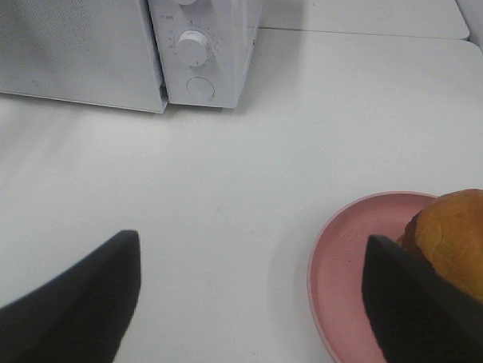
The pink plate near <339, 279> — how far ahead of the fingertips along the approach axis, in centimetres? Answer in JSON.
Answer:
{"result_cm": 20}
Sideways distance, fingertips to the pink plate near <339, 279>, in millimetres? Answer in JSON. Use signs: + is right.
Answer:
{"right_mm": 74}
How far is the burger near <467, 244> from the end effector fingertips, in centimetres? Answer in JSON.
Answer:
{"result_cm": 19}
